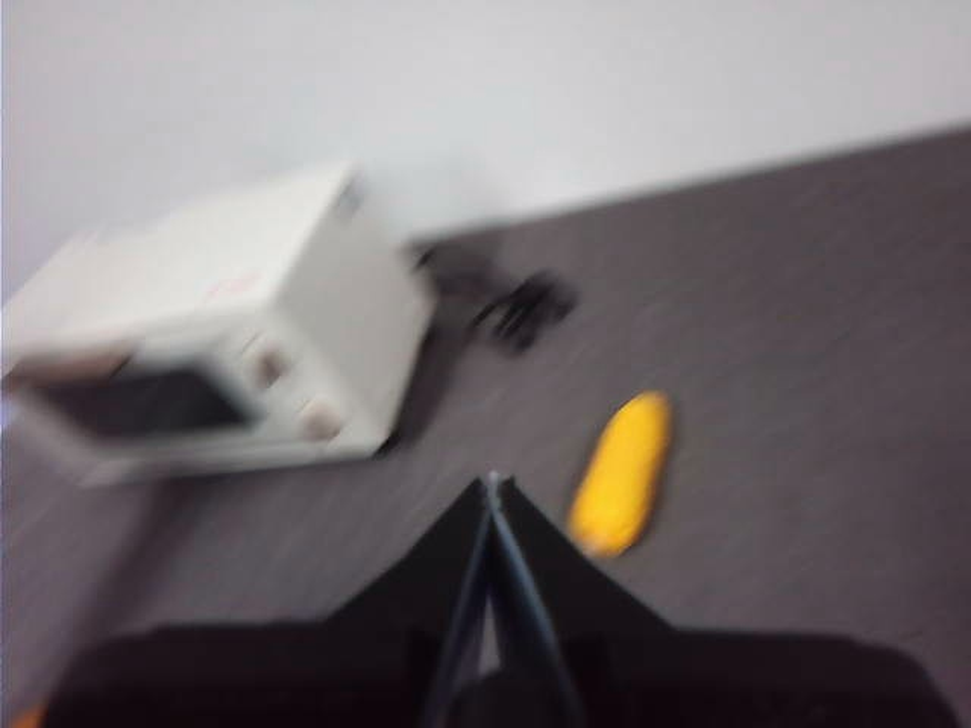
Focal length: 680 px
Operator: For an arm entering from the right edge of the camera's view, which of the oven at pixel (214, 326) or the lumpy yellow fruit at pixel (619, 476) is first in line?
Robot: The lumpy yellow fruit
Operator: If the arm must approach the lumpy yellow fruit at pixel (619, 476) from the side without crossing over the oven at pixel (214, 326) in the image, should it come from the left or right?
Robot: Right
